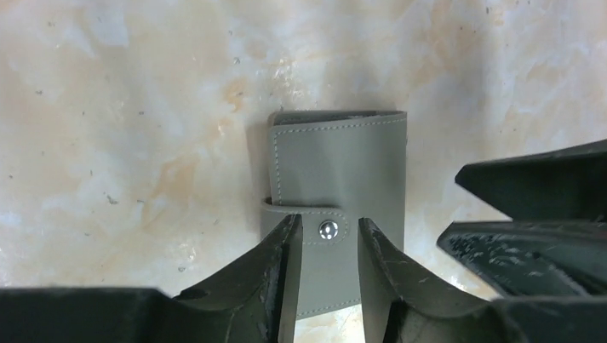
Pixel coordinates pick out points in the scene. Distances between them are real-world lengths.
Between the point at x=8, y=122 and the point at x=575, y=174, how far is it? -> 9.3 in
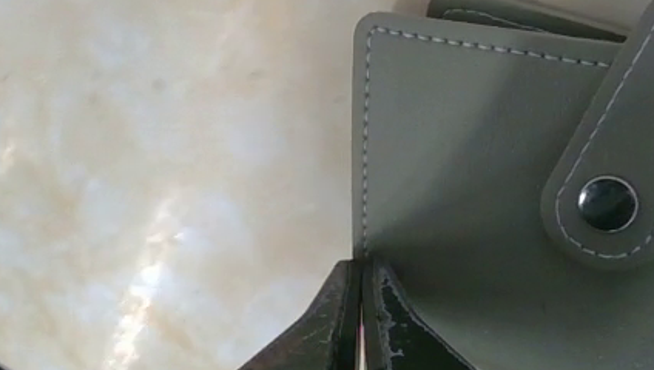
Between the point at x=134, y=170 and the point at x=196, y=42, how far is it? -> 1.7 in
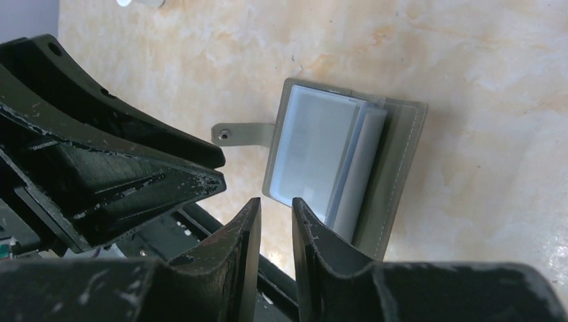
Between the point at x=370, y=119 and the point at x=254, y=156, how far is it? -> 4.6 in
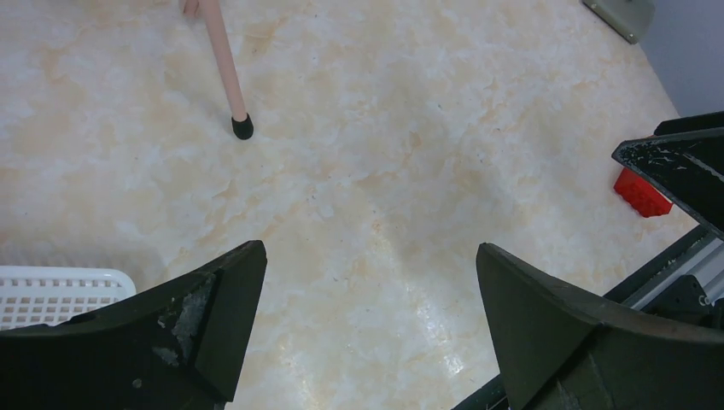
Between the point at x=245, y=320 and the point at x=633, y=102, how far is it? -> 24.7 in
